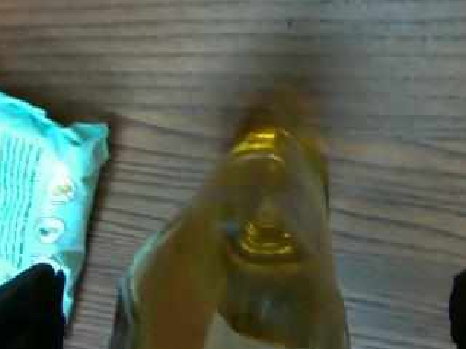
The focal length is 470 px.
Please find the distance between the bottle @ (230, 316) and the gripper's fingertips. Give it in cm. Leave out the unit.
2.5
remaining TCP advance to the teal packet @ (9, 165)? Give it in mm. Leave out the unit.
84
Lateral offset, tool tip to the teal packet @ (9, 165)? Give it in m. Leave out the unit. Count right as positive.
-0.100
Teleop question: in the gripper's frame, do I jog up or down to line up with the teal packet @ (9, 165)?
down
